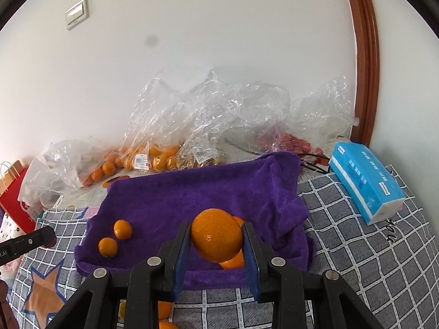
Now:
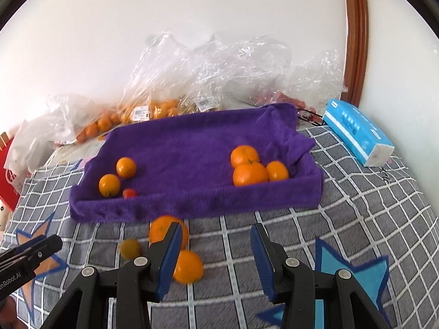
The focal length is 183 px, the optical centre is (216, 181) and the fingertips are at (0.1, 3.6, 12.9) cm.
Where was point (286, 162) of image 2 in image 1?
[276, 231]
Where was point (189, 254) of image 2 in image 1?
[168, 325]
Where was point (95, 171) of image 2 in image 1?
[95, 231]
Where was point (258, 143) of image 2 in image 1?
[253, 202]
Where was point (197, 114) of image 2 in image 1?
[193, 169]
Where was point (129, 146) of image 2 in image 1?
[129, 201]
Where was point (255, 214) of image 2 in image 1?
[235, 291]
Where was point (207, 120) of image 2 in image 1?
[203, 176]
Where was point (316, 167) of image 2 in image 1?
[307, 241]
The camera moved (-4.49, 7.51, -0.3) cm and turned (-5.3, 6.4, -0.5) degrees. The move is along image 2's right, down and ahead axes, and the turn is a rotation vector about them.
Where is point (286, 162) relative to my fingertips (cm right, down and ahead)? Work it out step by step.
Same point in image 1: (276, 231)
Lens distortion: too large to triangulate
Depth ≈ 25.0 cm
Right of the camera ≈ 10.1 cm
Down from the camera ≈ -2.7 cm
Offset = (right, down, depth) - fingertips = (10.1, -2.7, 25.0) - (0.1, 3.6, 12.9) = (10.0, -6.3, 12.1) cm
Between the fingers? no
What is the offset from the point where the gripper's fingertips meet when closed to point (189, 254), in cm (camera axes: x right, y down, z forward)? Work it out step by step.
Same point in image 1: (168, 325)
Lens distortion: too large to triangulate
Depth ≈ 15.4 cm
Right of the camera ≈ -2.4 cm
Down from the camera ≈ 6.6 cm
Offset = (right, down, depth) - fingertips = (-2.4, 6.6, 15.4) - (0.1, 3.6, 12.9) = (-2.5, 3.0, 2.5) cm
Between the fingers? no
